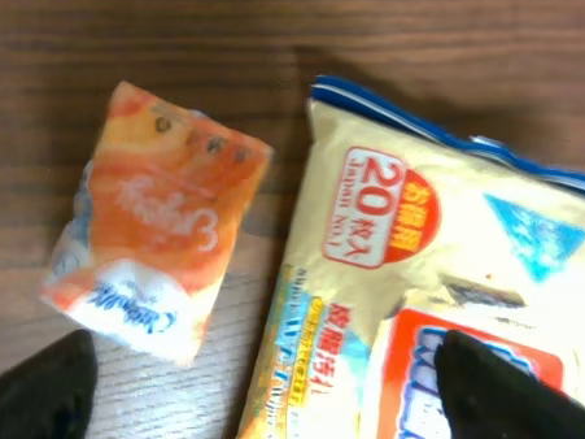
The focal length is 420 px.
- What's the planar correction from the current tool axis to the orange packet seen at (x=174, y=172)?
A) left by 2.5cm, down by 2.7cm B) right by 2.5cm, up by 2.7cm C) left by 2.5cm, up by 2.7cm D) right by 2.5cm, down by 2.7cm
- C)
- How much approach distance remains between the fingertips and the orange packet seen at (x=174, y=172)?
A) 4.4cm B) 2.6cm
- A)
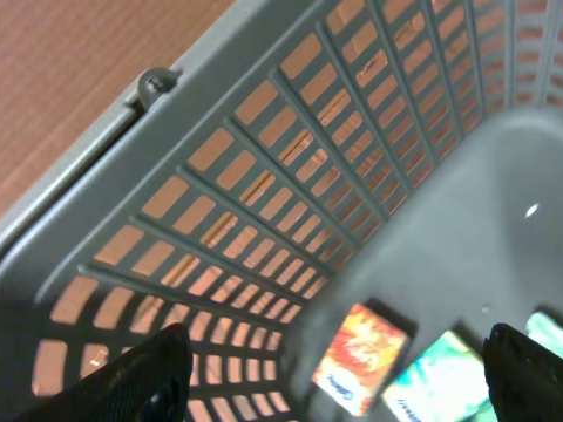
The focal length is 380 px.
- How much approach distance remains between the fingertips and the orange packet seen at (x=367, y=345)?
A) 4.9cm B) 15.9cm C) 8.8cm
- B)
